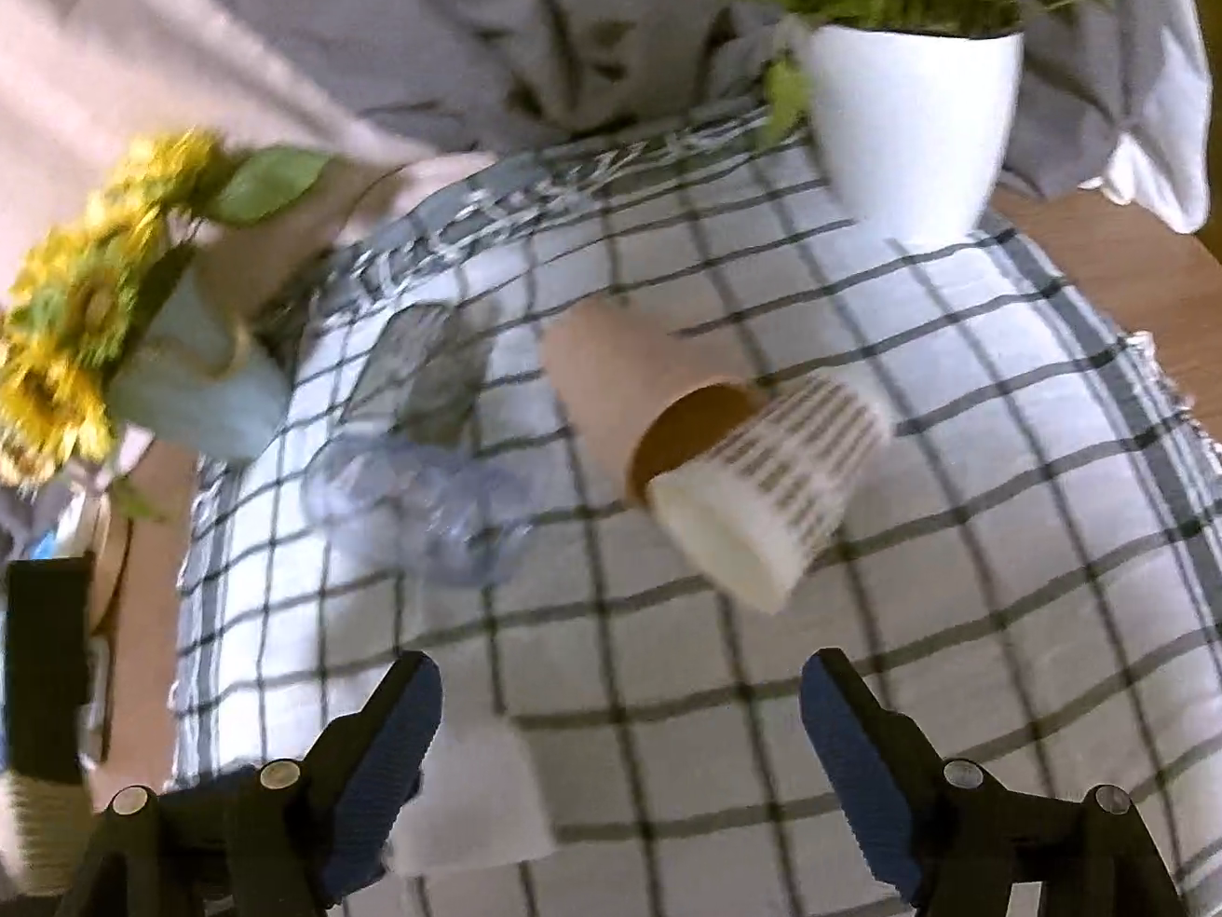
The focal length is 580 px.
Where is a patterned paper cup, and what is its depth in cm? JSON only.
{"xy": [763, 499], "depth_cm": 19.8}
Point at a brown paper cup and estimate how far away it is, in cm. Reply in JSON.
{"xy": [649, 402], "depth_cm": 22.6}
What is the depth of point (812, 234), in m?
0.335
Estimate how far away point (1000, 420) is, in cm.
24.3
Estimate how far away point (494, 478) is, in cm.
26.7
